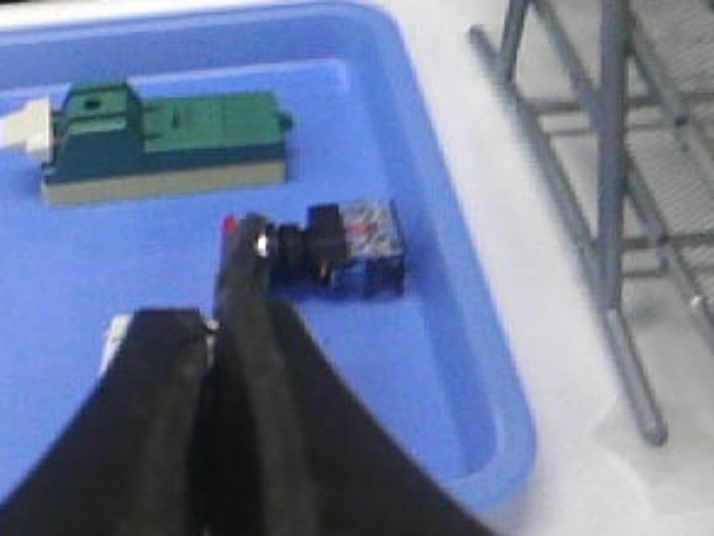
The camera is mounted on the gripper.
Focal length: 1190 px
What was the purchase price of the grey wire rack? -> The price of the rack cannot be determined from the photograph.
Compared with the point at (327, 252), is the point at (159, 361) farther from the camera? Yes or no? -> no
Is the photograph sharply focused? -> No, the photograph is somewhat blurry and lacks fine detail.
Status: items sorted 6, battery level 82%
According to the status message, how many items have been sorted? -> The status message reports that 6 items have been sorted.
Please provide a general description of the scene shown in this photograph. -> A blue tray rests on a white surface and holds a green object with a beige base, along with a smaller, mostly black component. Dark gripper fingers reach in from the bottom of the view, near the black component. A grey metal wire rack stands to the right of the tray.
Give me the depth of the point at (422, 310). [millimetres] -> 528mm
